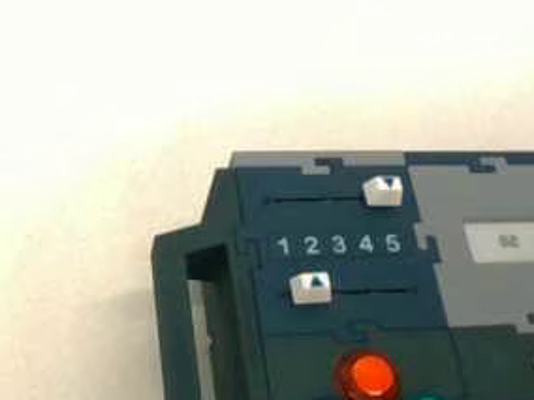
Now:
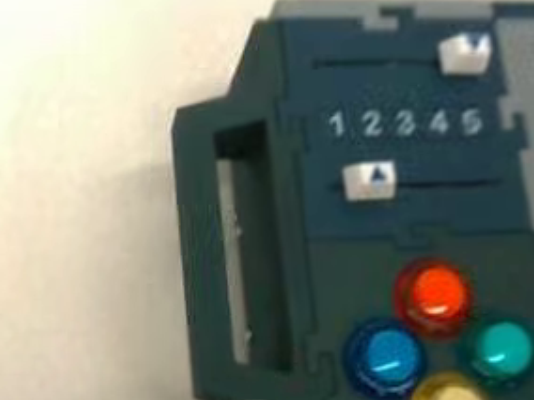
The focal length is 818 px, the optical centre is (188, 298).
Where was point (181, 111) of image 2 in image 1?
[158, 238]
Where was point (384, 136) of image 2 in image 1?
[322, 254]
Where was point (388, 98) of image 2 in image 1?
[324, 226]
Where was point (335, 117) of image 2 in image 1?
[282, 240]
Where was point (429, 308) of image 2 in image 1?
[365, 389]
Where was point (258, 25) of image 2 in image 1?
[219, 173]
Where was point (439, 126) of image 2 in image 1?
[366, 247]
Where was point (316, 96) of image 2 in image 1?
[267, 225]
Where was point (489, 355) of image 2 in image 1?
out of view
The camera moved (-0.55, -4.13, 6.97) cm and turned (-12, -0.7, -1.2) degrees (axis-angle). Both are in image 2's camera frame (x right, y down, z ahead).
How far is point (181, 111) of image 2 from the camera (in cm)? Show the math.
In image 1: (158, 238)
Lens distortion: small
With the camera's turn undone = (158, 238) rotated by (12, 0.7, 1.2) degrees = (170, 60)
Parallax in y = 60 - 111 = -51 px
Pixels from centre = 60 - 298 = -238 px
Depth = (focal length · move down - pixels from centre · move ahead) / parallax = (818 · (-4.13) - (-238) · 6.97) / (-51) = (-3378.34 - (-1658.86)) / (-51) = -1719.48 / (-51) = 33.7 cm
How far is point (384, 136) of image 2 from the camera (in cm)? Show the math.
In image 1: (322, 254)
Lens distortion: small
With the camera's turn undone = (322, 254) rotated by (12, 0.7, 1.2) degrees = (340, 80)
Parallax in y = 80 - 136 = -56 px
Pixels from centre = 80 - 298 = -218 px
Depth = (focal length · move down - pixels from centre · move ahead) / parallax = (818 · (-4.13) - (-218) · 6.97) / (-56) = (-3378.34 - (-1519.46)) / (-56) = -1858.88 / (-56) = 33.2 cm
